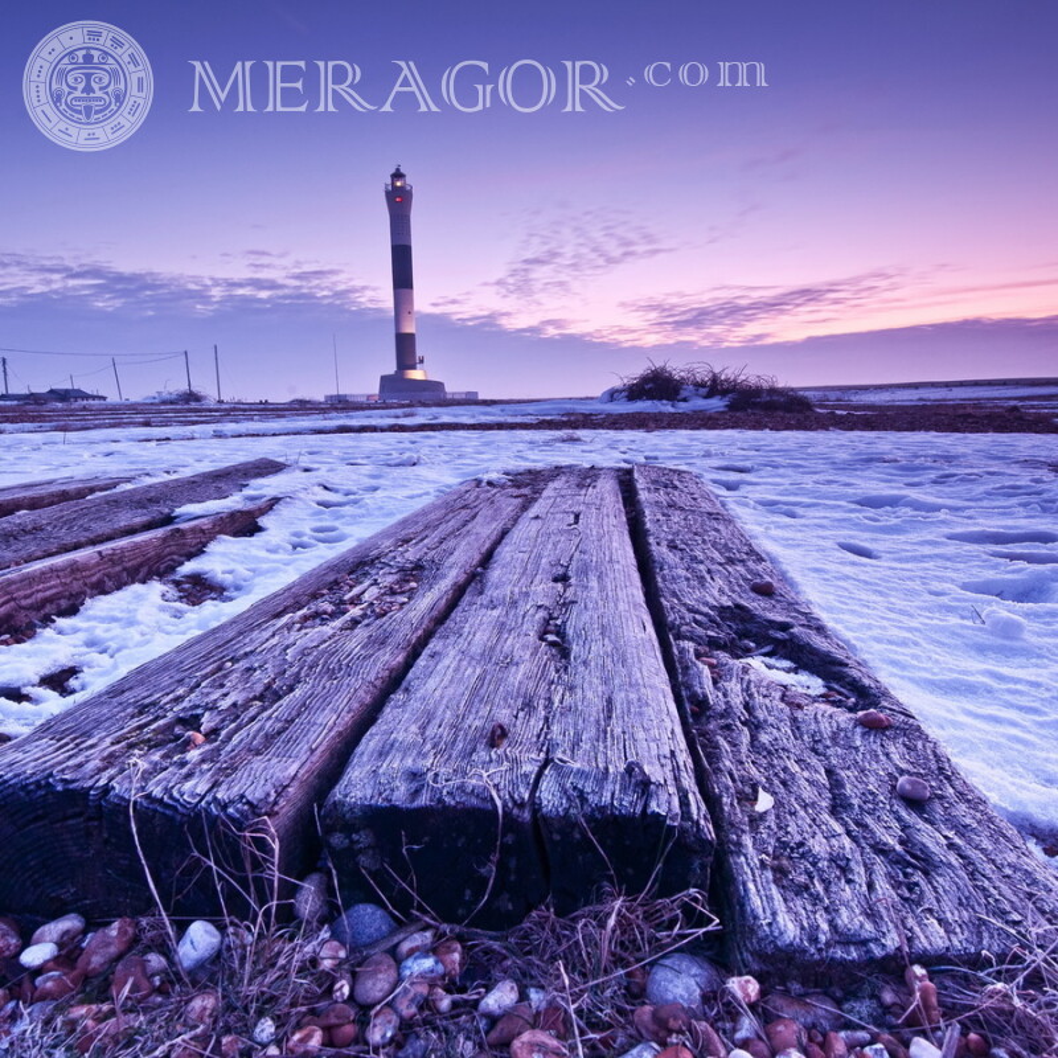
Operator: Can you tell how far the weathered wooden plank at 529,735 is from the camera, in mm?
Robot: 1093
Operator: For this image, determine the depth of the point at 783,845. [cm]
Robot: 97.2
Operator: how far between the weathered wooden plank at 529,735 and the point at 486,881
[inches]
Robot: 7.5
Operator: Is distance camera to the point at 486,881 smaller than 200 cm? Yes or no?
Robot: yes
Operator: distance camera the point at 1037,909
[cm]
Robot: 90.3
